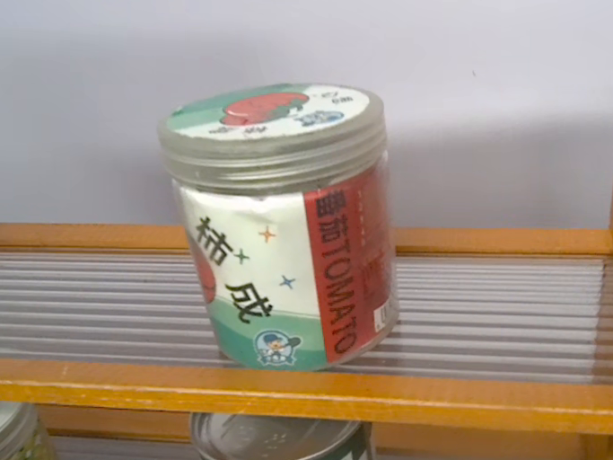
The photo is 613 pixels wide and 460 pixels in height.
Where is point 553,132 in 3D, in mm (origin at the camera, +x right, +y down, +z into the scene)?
(189, -68, 448)

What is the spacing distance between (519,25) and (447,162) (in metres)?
0.106

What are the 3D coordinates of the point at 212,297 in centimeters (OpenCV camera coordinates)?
(-3.4, 2.6, 24.3)

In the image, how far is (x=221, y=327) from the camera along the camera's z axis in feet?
0.804

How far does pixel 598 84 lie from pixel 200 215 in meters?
0.329

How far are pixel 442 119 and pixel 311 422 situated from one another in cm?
30.8

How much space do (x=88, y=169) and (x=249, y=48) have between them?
0.221 metres

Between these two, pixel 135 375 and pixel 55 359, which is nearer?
pixel 135 375

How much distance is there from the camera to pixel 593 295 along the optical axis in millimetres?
258

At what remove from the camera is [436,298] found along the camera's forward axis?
0.911 feet

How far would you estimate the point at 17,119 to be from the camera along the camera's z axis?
67.1 cm

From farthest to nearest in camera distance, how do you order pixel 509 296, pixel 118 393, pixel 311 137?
1. pixel 509 296
2. pixel 118 393
3. pixel 311 137

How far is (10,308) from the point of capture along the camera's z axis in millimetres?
319

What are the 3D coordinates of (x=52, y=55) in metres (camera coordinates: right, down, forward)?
(-0.218, -0.138, 0.624)

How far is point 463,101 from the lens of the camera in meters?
0.472

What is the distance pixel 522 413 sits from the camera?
19.4 centimetres

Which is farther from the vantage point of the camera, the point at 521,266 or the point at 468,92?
the point at 468,92

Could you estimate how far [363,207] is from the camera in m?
0.231

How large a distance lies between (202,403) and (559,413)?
0.131m

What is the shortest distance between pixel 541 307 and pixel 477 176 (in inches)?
9.58

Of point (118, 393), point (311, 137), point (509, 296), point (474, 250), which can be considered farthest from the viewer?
point (474, 250)

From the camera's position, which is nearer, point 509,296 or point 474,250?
point 509,296

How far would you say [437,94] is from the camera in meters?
0.478
